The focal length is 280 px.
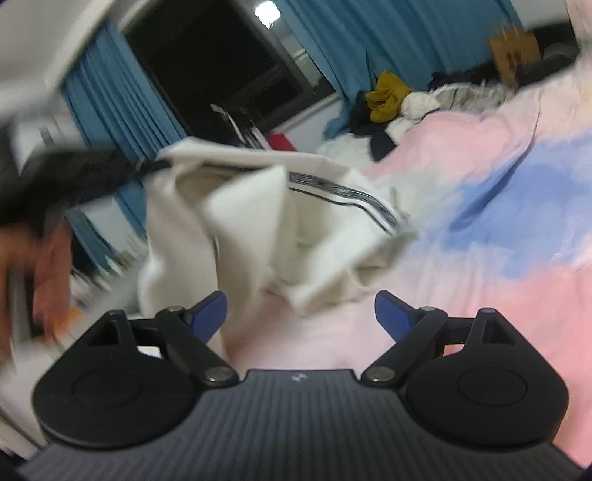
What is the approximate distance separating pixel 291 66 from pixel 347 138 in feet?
2.520

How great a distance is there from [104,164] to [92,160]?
12mm

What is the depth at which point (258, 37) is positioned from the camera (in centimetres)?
153.1

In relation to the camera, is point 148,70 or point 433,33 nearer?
point 433,33

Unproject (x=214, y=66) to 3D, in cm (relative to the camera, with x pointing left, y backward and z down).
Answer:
(62.7, -165.2, -119.4)

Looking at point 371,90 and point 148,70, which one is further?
point 148,70

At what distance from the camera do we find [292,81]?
1.660m

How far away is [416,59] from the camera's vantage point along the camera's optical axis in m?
1.300

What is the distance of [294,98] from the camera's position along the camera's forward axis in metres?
1.696

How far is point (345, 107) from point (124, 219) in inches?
75.83

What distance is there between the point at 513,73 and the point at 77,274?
2918 mm

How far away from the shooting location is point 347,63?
1.331m

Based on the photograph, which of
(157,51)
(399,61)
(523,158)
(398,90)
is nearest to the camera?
(523,158)

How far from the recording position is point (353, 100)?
1382 mm

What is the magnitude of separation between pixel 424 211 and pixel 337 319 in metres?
0.210

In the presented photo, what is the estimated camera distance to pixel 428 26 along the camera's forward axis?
1.167 meters

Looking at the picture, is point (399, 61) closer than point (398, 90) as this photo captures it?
No

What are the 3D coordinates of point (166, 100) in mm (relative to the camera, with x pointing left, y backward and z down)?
(1031, -1750, -1012)

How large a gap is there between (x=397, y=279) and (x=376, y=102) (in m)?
1.143

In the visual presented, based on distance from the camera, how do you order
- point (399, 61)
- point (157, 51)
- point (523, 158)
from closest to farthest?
point (523, 158) < point (399, 61) < point (157, 51)

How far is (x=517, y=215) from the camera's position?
0.862 ft

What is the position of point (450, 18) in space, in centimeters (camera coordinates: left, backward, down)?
(-91.0, -111.1, -131.2)

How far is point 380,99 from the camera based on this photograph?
1168 mm
